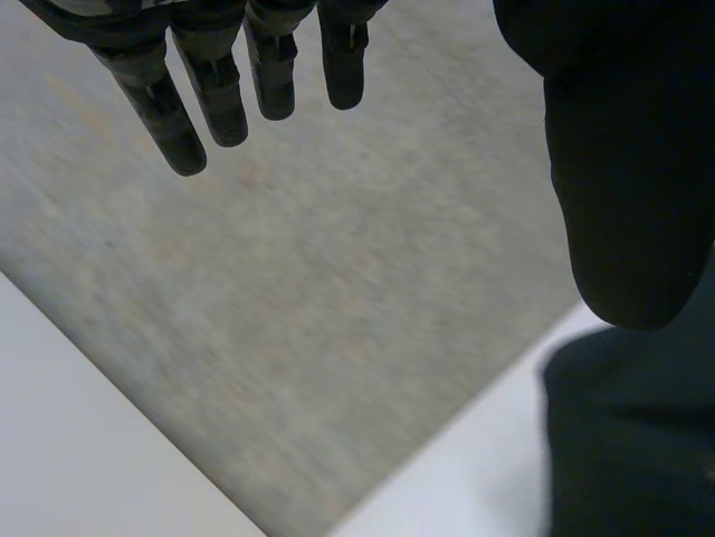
[request] Depth reading at pixel column 379, row 309 in inches?
[reply] Relative to the camera, pixel column 379, row 309 sits at a depth of 21.7 inches.
[request] Pixel column 79, row 272 — depth in inches?
[reply] The camera sees pixel column 79, row 272 at a depth of 22.0 inches.
[request] Depth of pixel column 301, row 415 from the viewer in inches?
[reply] Pixel column 301, row 415 lies at roughly 22.3 inches from the camera.
[request] Tell me the distance between pixel column 301, row 415 and pixel column 144, row 435. Give it in inches.
[reply] The segment joining pixel column 301, row 415 and pixel column 144, row 435 has a length of 7.6 inches.
[request] I'm wondering how far pixel column 558, row 332 is from pixel column 398, row 403. Give it in inches.
[reply] The 3D distance between pixel column 398, row 403 and pixel column 558, row 332 comes to 8.5 inches.
